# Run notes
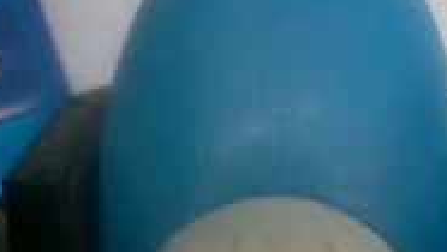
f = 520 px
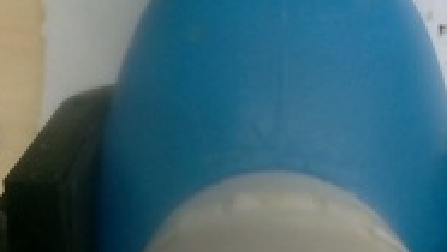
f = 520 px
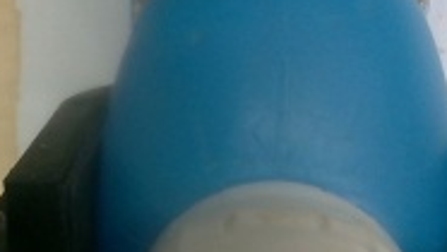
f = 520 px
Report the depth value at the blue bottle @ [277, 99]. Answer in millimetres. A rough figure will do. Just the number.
73

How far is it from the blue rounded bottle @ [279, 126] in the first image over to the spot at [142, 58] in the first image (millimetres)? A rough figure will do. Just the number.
25

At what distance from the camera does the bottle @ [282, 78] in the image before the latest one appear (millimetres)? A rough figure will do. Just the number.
74

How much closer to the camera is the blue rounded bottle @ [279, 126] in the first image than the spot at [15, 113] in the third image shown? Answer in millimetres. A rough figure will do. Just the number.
318

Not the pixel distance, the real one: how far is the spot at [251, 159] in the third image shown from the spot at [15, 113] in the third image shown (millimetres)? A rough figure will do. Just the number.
358

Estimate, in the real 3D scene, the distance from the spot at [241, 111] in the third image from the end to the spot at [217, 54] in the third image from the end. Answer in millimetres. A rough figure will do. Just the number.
10

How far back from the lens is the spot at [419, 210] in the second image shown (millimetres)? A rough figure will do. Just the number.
76

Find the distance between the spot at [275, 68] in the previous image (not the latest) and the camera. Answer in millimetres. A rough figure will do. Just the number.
74

